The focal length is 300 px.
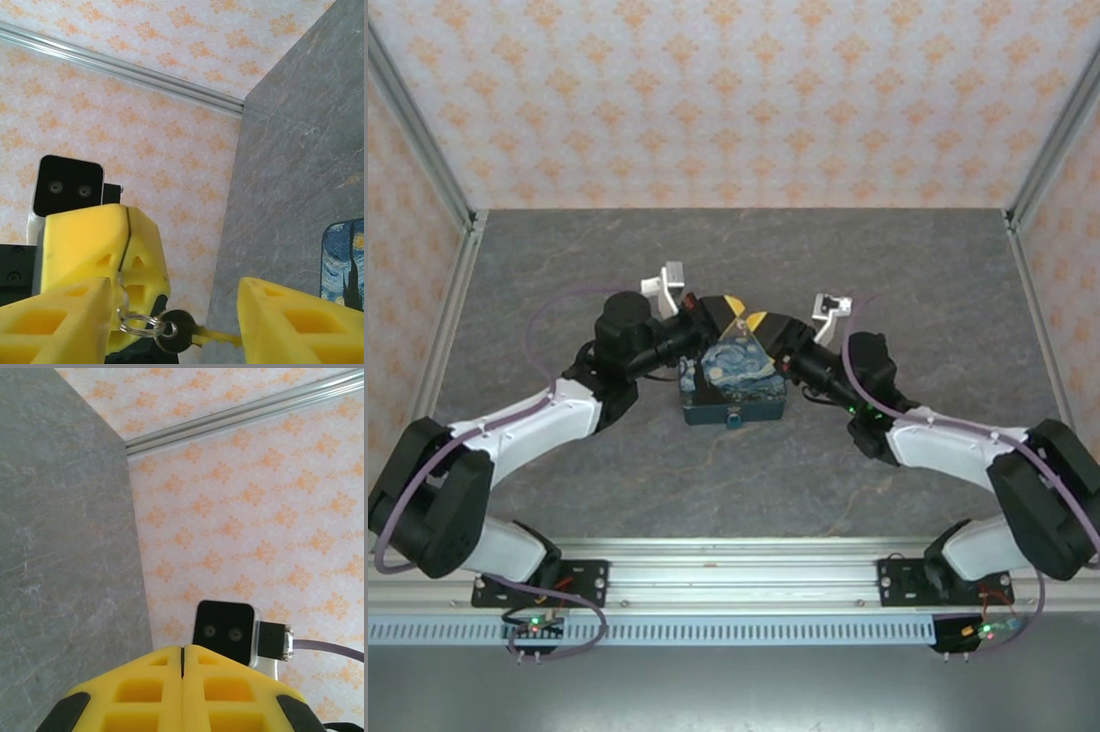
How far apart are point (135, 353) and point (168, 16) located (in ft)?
2.023

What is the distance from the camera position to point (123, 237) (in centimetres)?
10.1

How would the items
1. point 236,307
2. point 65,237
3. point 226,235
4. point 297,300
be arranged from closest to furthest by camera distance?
point 297,300 → point 65,237 → point 236,307 → point 226,235

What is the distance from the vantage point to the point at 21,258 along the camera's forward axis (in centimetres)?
15.4

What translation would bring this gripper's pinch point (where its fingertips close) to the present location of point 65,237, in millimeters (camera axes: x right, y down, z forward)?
(-41, -14, 15)

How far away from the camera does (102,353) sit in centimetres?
8.8

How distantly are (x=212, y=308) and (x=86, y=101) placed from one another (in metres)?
0.578

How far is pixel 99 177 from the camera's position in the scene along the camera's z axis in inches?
7.88

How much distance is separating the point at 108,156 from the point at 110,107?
0.134m

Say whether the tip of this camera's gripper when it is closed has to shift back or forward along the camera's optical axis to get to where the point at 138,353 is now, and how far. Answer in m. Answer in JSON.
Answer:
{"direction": "forward", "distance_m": 0.053}

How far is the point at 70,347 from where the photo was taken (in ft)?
0.205

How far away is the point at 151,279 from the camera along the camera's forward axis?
11.3cm

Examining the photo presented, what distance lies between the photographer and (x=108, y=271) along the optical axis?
0.104m

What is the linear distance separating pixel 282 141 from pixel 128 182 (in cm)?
38.1

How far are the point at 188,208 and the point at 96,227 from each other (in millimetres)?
652

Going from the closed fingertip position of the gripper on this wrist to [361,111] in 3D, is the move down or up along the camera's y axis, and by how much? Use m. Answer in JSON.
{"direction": "up", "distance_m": 0.117}

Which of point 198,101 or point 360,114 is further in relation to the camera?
point 198,101

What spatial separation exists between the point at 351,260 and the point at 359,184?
14.2 cm

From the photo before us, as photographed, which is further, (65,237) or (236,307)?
(236,307)

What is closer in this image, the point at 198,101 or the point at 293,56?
the point at 293,56

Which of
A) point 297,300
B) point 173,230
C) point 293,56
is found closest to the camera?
point 297,300

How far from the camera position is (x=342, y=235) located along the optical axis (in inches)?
8.84

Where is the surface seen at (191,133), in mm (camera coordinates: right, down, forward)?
(25, -132, 800)

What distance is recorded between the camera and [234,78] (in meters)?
0.738

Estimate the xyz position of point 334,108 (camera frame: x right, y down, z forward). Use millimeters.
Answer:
(204, -98, 398)

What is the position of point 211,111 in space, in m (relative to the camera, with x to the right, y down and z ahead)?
(0.083, -0.195, 0.825)

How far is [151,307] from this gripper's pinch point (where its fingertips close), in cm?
3.2
